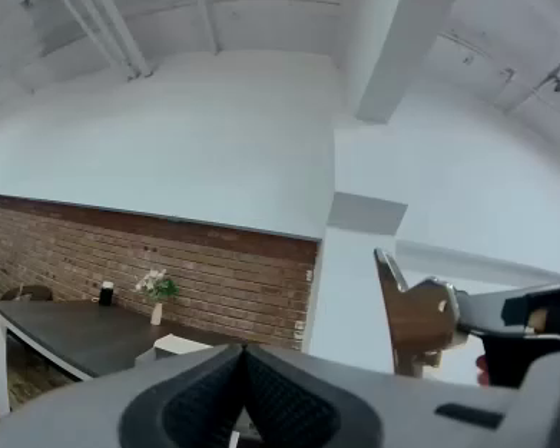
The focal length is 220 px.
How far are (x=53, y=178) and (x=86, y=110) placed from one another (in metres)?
0.762

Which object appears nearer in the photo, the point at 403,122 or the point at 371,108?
the point at 371,108

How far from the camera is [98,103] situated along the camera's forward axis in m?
1.505

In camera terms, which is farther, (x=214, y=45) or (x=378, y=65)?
(x=214, y=45)

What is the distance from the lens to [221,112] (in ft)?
4.811

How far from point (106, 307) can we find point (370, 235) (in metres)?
1.676

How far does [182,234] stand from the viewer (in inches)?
52.95

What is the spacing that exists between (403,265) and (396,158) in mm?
612

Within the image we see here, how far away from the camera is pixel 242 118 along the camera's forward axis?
4.775 feet

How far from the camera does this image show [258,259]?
132.9cm

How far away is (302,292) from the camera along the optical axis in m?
1.291

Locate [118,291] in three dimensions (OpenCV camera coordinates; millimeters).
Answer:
(-1119, 473, 1206)

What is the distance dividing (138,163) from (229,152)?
0.688 meters

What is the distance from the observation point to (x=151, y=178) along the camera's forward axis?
4.273 feet

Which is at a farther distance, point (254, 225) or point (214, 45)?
point (214, 45)

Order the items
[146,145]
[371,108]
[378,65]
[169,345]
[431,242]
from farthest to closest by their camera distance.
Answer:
[146,145] → [431,242] → [371,108] → [378,65] → [169,345]

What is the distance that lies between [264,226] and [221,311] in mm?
584

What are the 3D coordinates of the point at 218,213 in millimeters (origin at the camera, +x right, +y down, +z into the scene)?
(-366, -63, 1257)

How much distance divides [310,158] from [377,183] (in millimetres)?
466

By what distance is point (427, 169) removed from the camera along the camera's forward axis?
1332mm

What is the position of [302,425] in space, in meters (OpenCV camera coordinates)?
(0.012, 0.072, 0.061)

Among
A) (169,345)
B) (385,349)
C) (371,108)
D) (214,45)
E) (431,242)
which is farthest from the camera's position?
(214,45)

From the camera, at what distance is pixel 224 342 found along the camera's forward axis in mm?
1036
